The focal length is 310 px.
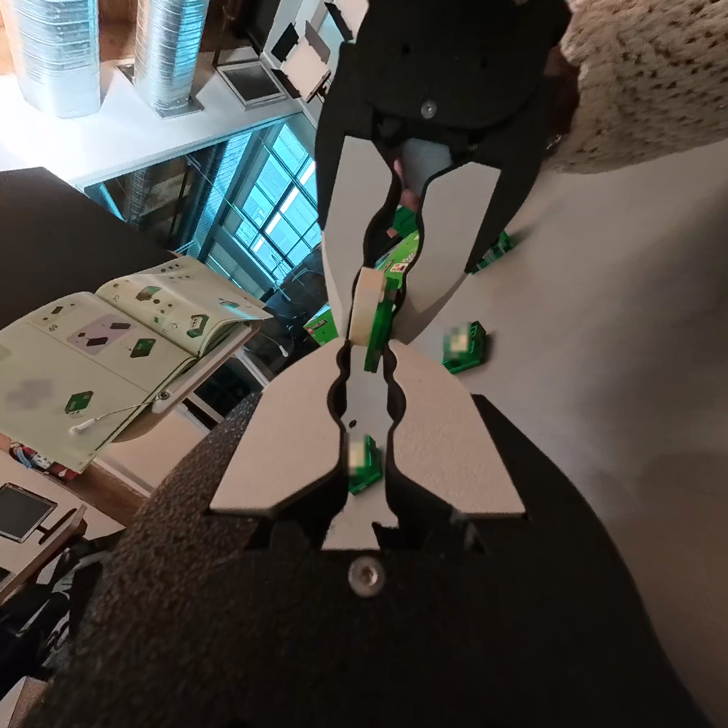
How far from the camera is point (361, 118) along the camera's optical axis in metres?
0.128

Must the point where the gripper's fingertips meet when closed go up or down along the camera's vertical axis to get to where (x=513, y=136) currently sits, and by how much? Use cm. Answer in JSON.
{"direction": "up", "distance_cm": 7.8}

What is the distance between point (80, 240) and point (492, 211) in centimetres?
62.9

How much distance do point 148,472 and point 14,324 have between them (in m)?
3.588

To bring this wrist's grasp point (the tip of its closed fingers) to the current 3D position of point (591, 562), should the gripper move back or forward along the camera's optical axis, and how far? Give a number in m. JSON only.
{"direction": "back", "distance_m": 0.089}

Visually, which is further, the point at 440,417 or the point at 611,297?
the point at 611,297

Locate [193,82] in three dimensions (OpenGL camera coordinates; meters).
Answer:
(-1.683, 2.782, -3.023)

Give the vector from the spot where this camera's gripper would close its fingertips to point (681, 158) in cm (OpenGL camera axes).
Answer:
(31.1, 19.2, -15.6)

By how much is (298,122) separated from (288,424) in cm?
517.3

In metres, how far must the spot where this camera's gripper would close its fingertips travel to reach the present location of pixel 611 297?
0.202

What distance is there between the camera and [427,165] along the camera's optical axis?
0.482ft

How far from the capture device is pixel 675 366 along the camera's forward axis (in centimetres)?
15.7

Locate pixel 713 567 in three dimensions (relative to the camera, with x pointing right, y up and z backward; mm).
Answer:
(115, -67, -100)

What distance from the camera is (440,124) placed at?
0.393 feet

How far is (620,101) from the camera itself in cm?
14.6

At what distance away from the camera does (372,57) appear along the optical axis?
0.390 ft

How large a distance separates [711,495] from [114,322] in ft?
1.857

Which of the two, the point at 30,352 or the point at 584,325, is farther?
the point at 30,352

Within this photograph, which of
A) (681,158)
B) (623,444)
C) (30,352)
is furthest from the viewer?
(30,352)

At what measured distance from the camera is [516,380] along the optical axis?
0.228m

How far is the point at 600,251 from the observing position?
278mm

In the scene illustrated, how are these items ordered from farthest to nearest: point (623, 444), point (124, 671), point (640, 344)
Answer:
point (640, 344) > point (623, 444) > point (124, 671)

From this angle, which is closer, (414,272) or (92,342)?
(414,272)

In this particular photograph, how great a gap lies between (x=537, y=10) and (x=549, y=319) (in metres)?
0.196

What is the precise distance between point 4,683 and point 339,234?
7.737 ft

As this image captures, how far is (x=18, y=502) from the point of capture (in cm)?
196.1

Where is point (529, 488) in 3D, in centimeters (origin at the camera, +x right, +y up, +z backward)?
(3.7, -2.8, -6.8)
